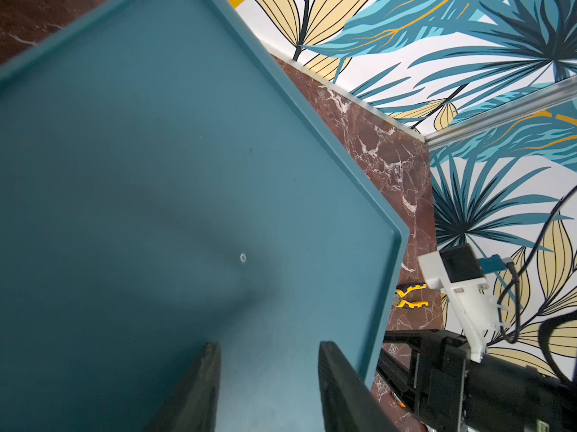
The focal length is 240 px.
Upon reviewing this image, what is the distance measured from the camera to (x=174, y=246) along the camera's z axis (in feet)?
0.31

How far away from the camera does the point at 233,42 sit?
12.7 centimetres

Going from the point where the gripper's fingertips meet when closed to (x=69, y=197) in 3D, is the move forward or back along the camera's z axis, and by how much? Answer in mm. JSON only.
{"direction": "back", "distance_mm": 17}

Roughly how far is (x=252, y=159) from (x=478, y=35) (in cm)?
57.3

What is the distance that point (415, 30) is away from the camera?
1.477 feet

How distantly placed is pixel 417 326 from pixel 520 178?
1.401ft

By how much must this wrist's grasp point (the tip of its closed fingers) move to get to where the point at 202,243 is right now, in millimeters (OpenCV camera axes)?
(-29, -39, 5)

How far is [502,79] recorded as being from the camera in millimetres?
575

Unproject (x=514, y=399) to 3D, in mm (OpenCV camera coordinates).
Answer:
(168, 128, 196)

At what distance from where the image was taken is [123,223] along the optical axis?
85 mm

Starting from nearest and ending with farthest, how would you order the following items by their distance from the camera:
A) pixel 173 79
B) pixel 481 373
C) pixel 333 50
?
1. pixel 173 79
2. pixel 481 373
3. pixel 333 50

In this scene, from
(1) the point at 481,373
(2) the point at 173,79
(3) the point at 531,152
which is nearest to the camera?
(2) the point at 173,79

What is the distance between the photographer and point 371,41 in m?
0.46

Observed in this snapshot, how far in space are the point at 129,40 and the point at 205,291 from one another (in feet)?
0.35

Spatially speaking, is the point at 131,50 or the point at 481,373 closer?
the point at 131,50

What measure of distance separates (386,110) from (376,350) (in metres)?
0.65

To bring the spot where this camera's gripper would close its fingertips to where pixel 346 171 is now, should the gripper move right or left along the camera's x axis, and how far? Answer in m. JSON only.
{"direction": "right", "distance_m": 0.045}

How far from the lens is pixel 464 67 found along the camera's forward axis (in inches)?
21.27

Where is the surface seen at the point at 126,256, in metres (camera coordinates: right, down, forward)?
(-0.059, 0.014, 0.082)

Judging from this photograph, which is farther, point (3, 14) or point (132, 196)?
point (3, 14)

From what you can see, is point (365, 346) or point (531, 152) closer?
point (365, 346)

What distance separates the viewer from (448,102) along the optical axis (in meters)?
0.65

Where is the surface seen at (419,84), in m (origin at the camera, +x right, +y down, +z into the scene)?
(0.298, -0.284, 0.583)

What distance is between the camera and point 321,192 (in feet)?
0.48

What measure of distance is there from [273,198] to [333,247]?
0.05 metres

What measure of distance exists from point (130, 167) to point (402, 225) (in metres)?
0.18

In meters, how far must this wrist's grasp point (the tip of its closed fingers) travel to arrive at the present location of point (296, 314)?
0.03
